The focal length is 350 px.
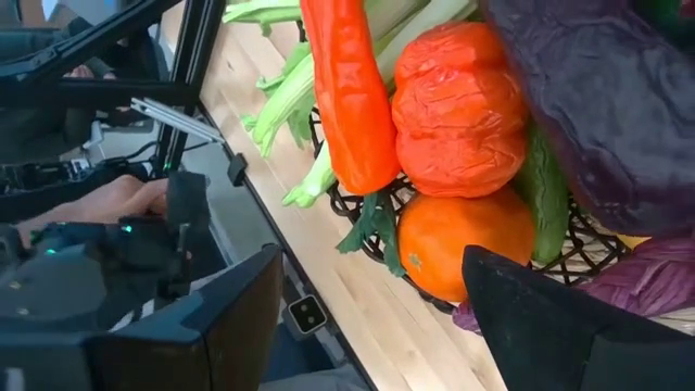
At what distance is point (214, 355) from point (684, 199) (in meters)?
0.113

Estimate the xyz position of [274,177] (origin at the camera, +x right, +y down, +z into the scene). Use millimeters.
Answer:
(-101, -29, 506)

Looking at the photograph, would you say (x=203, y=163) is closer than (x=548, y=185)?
No

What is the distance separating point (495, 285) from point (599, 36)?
68 millimetres

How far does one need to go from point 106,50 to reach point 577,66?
553 millimetres

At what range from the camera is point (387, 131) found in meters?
0.167

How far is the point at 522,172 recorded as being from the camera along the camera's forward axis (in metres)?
0.188

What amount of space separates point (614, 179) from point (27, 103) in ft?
2.018

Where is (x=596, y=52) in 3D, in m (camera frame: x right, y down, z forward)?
(0.064, -0.037, 0.088)

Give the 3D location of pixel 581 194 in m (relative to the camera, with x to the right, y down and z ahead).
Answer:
(0.066, -0.001, 0.098)

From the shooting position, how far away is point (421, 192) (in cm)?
17.2

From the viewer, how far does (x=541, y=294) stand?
7.3 centimetres

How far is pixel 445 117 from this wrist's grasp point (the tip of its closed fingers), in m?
0.060

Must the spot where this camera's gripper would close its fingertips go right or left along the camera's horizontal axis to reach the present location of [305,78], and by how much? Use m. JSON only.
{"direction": "left", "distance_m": 0.033}

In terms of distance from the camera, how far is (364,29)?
157mm

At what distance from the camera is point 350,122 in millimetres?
163

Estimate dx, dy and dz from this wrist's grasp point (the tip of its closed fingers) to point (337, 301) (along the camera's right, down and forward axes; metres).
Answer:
(-0.021, 0.117, 0.354)

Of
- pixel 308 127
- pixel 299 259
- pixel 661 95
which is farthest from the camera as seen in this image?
pixel 299 259

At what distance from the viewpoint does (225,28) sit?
20.29 inches

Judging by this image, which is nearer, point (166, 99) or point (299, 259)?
point (299, 259)

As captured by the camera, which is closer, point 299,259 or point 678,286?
point 678,286

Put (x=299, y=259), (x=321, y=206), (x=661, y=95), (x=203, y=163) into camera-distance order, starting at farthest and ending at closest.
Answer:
(x=203, y=163), (x=299, y=259), (x=321, y=206), (x=661, y=95)

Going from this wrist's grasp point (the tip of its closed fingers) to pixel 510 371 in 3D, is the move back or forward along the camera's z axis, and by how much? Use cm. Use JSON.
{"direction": "back", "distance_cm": 2.6}

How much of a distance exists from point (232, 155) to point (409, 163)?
1.564 feet

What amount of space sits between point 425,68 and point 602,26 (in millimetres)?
61

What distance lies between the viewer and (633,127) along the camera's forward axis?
84 mm

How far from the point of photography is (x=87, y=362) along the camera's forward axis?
0.035 metres
